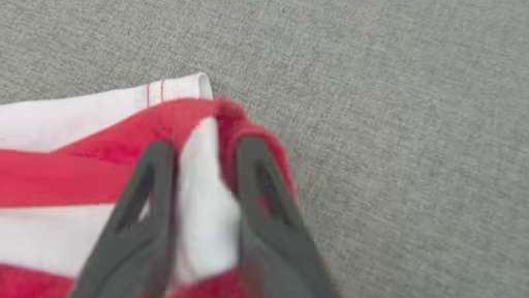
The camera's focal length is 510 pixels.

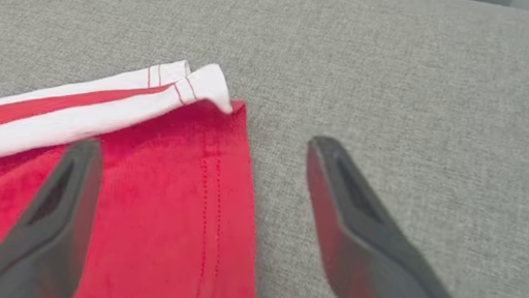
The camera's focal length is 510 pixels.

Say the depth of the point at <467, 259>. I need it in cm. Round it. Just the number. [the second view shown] 21
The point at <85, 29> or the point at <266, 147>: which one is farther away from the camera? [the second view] point at <85, 29>
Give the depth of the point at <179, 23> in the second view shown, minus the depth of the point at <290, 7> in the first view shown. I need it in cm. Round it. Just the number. 10
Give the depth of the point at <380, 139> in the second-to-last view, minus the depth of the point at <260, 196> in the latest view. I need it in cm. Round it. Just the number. -5
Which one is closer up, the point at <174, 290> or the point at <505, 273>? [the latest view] point at <174, 290>
